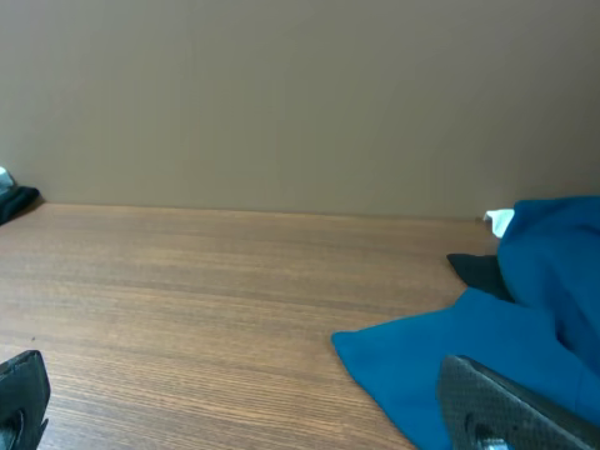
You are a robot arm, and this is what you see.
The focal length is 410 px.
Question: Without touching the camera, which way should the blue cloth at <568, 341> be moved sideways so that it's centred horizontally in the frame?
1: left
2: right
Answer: 1

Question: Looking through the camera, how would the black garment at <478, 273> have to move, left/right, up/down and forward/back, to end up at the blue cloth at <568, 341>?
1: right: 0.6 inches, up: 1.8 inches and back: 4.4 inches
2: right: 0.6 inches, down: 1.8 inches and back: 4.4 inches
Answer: 2

